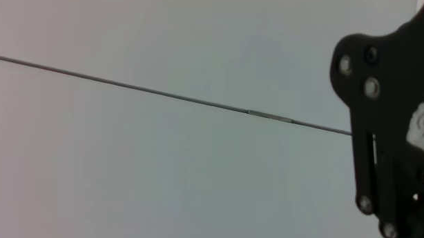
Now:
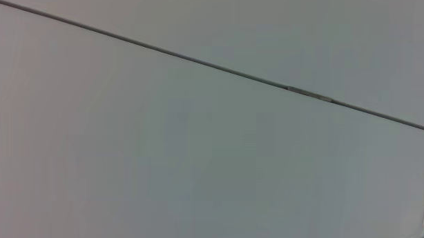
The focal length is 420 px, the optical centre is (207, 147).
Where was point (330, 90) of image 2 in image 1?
[289, 110]
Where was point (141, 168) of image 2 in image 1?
[108, 205]
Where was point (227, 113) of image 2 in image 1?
[191, 141]
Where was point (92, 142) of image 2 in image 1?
[54, 183]
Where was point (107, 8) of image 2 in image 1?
[62, 46]
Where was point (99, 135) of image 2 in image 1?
[62, 175]
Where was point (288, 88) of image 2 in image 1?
[249, 112]
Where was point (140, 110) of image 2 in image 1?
[102, 145]
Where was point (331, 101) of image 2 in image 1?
[292, 121]
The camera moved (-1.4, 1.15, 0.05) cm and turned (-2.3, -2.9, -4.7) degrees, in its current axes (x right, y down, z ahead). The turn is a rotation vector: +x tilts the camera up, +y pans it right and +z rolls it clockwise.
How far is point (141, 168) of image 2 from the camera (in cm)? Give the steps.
In image 1: (108, 205)
Lens distortion: small
Without the rotation = (108, 205) rotated by (2.3, 2.9, 4.7) degrees = (127, 180)
Disparity in x = 127 − 141 = -14 px
Pixels from centre = 127 − 207 = -80 px
Depth = (focal length × move right − pixels from centre × move ahead) / disparity = (420 × (-1.4) − (-80) × 0.05) / (-14) = (-588 − (-4)) / (-14) = -584 / (-14) = 41.7 cm
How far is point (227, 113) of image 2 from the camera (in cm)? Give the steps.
In image 1: (191, 141)
Lens distortion: small
Without the rotation = (191, 141) rotated by (2.3, 2.9, 4.7) degrees = (213, 124)
Disparity in x = 213 − 227 = -14 px
Pixels from centre = 213 − 207 = 6 px
Depth = (focal length × move right − pixels from centre × move ahead) / disparity = (420 × (-1.4) − 6 × 0.05) / (-14) = (-588 − 0.3) / (-14) = -588.3 / (-14) = 42.0 cm
